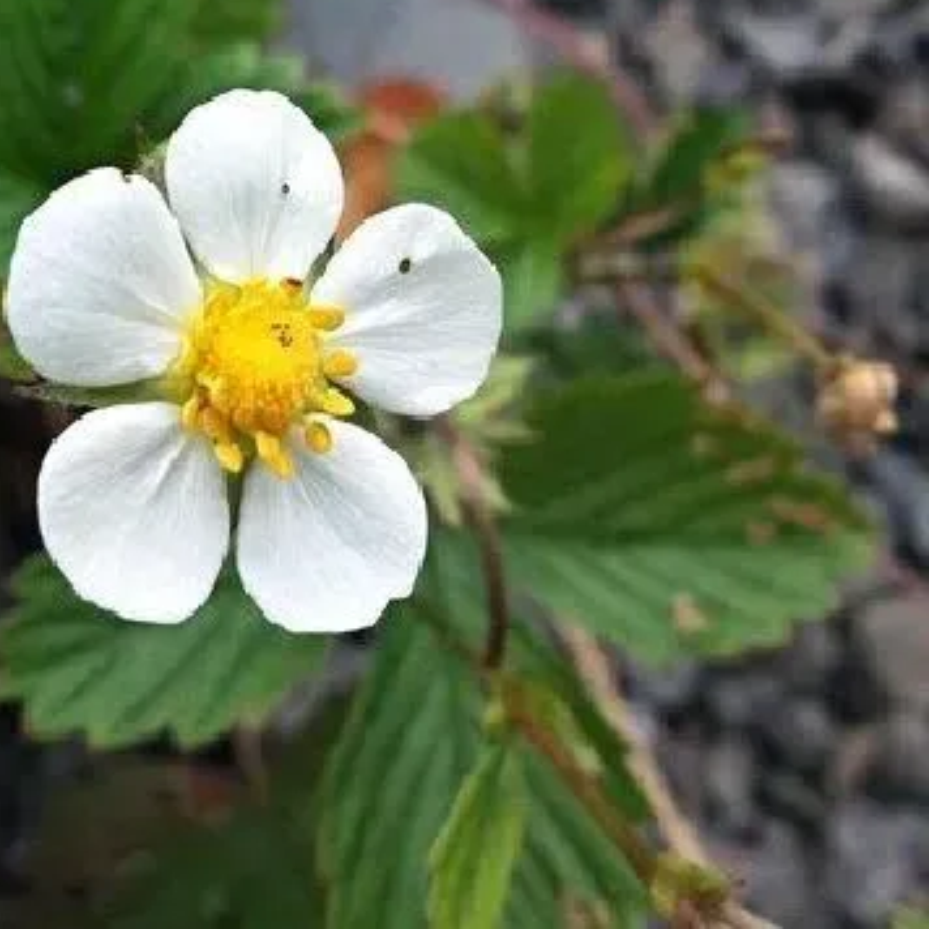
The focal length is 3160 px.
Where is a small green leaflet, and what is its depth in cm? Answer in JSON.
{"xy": [671, 520], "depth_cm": 14.8}
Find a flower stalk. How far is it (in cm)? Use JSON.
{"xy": [484, 541], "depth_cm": 13.5}
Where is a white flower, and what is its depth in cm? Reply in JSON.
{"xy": [241, 369], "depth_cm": 11.5}
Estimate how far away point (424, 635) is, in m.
0.141
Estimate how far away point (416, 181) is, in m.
0.158
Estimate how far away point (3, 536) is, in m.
0.163
